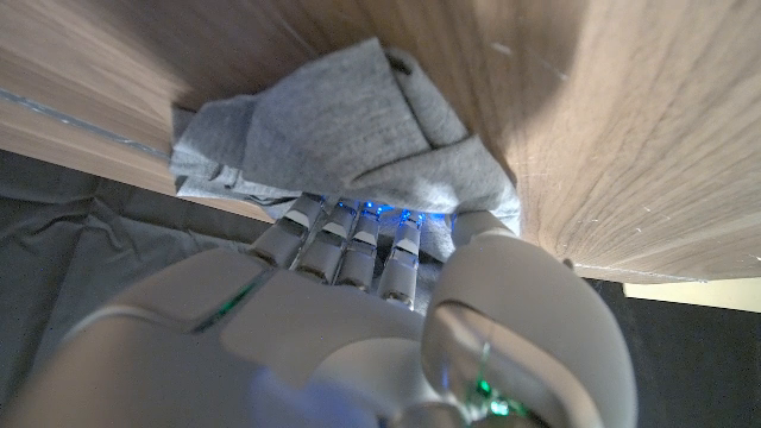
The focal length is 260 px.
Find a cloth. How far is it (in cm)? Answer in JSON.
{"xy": [350, 132], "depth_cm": 8.5}
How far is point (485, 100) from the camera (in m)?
0.081
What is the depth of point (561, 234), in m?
0.224
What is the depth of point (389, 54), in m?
0.068
